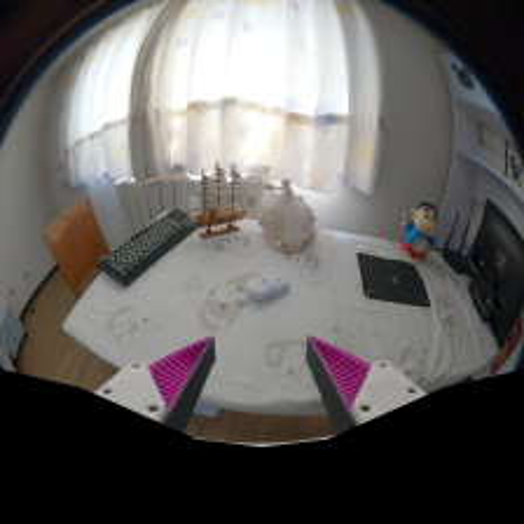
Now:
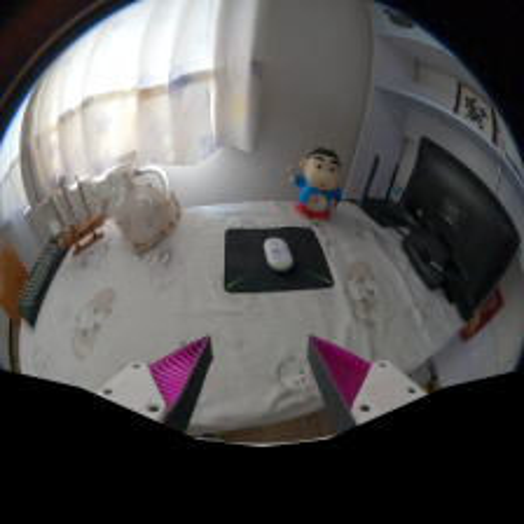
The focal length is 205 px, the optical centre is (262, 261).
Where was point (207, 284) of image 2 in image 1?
[350, 288]
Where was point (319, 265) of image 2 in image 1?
[421, 291]
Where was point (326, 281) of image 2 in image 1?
[426, 302]
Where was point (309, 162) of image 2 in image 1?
[419, 212]
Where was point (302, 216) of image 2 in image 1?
[407, 254]
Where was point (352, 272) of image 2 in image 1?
[440, 300]
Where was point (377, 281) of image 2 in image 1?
[454, 309]
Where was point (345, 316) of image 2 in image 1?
[437, 328]
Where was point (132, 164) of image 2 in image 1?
[263, 177]
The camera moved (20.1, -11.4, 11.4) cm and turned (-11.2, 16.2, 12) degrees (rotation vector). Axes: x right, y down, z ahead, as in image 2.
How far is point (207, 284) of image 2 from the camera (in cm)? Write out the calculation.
Same point in image 1: (350, 288)
Lens distortion: too large to triangulate
Depth by eye ~ 42.6 cm
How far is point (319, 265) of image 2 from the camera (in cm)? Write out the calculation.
Same point in image 1: (421, 291)
Lens distortion: too large to triangulate
Depth by eye ~ 49.2 cm
